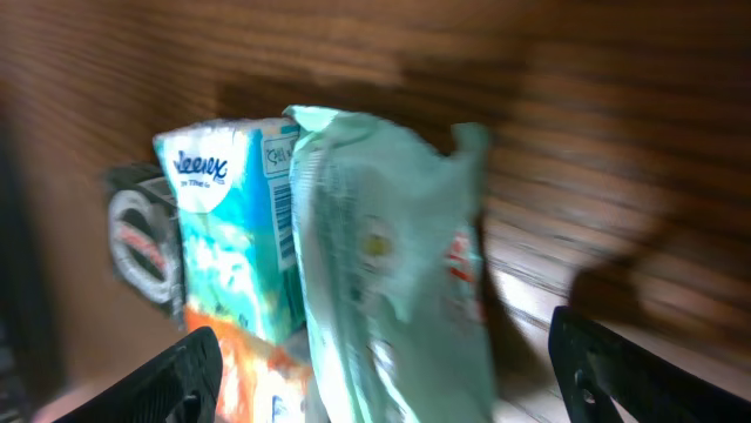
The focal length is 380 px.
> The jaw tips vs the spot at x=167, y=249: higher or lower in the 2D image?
lower
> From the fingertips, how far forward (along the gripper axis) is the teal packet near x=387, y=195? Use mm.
~23 millimeters
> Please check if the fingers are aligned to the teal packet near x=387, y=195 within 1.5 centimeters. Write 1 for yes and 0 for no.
0
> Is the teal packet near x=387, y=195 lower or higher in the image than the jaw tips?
higher
